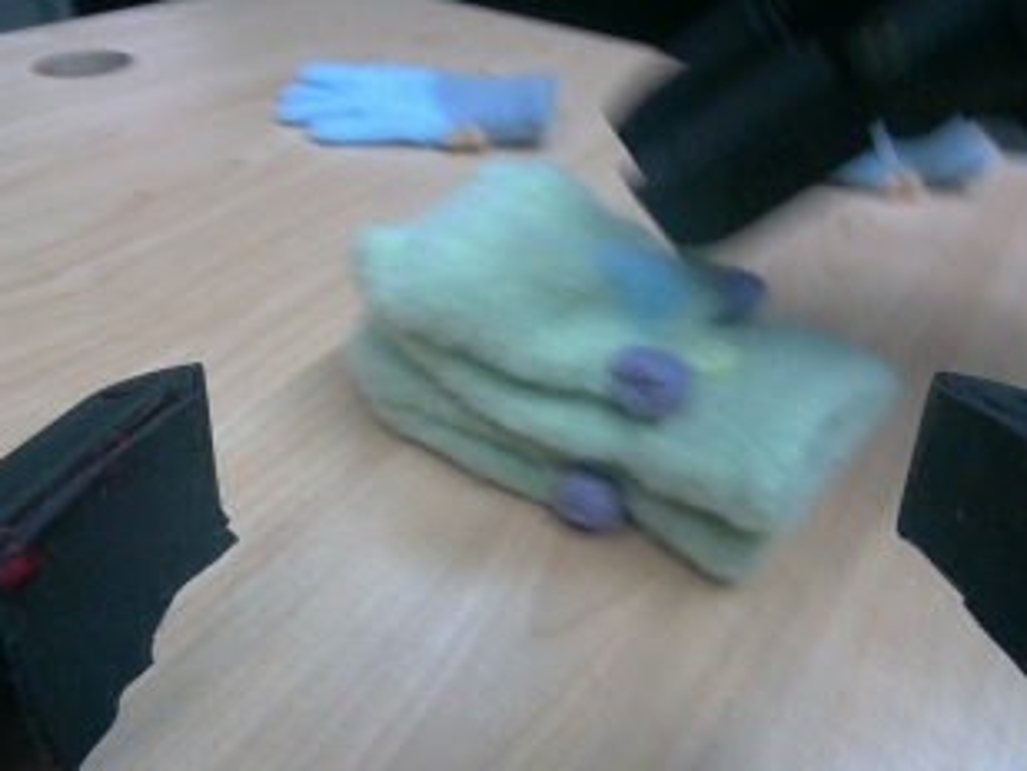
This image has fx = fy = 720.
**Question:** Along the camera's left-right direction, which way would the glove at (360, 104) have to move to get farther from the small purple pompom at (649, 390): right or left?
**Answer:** Left.

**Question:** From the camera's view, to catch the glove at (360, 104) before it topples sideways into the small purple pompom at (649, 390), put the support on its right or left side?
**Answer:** Right.

